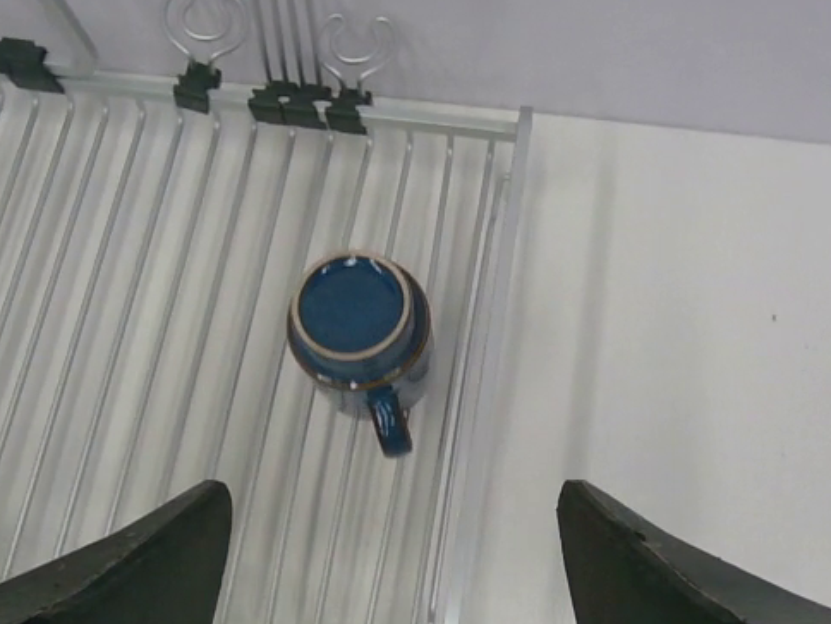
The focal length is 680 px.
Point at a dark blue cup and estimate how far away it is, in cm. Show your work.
Pixel: (359, 312)
Opposite edges: (327, 393), (425, 295)
Span in the image = sqrt((425 - 327)**2 + (393 - 295)**2) = 139 px
Real span ~ 6.1 cm
Depth = focal length * real span / span in the image = 680 * 6.1 / 139 = 29.8 cm
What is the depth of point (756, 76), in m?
0.382
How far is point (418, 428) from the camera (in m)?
0.397
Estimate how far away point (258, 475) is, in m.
0.394
